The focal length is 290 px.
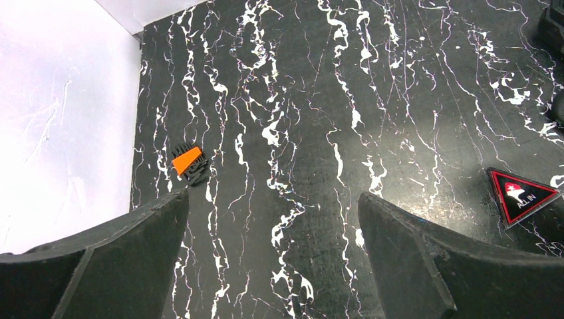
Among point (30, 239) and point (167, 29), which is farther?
point (167, 29)

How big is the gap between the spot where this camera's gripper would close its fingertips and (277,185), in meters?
0.26

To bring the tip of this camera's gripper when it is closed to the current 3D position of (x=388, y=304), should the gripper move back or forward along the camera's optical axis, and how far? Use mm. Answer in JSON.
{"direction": "back", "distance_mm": 40}

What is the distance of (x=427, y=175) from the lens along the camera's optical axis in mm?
348

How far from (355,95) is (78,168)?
435 mm

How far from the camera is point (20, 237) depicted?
0.35m

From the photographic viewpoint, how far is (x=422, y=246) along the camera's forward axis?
8.4 centimetres

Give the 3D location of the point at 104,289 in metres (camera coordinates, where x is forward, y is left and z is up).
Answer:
(0.077, 0.047, -0.034)

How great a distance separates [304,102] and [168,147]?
0.795 feet

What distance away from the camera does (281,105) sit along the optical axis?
448mm

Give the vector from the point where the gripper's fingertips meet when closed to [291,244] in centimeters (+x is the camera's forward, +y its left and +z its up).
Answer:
(22.2, -2.2, -8.9)

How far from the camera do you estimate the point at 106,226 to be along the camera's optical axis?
0.09 meters

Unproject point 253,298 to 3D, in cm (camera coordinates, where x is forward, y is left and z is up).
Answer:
(36.3, 3.0, -17.3)

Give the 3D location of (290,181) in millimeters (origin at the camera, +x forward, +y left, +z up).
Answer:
(401, -19, -27)

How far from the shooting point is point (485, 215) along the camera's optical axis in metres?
0.32

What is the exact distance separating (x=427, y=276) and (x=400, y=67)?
39.1 cm

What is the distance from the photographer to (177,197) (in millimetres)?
134

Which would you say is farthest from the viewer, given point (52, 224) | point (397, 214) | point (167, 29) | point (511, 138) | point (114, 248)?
point (167, 29)

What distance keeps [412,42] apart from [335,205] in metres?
0.26

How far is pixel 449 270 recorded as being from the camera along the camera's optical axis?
0.07 meters

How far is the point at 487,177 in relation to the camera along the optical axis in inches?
12.89

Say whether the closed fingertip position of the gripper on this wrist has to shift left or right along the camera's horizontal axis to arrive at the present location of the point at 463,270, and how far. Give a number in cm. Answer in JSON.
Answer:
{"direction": "right", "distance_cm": 4.6}

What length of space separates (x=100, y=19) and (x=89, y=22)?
37 millimetres

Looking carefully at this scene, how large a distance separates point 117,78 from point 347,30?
0.45 metres

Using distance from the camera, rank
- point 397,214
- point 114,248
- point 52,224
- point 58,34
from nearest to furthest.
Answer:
1. point 114,248
2. point 397,214
3. point 52,224
4. point 58,34

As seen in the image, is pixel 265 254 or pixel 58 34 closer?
pixel 265 254

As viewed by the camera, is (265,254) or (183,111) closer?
(265,254)
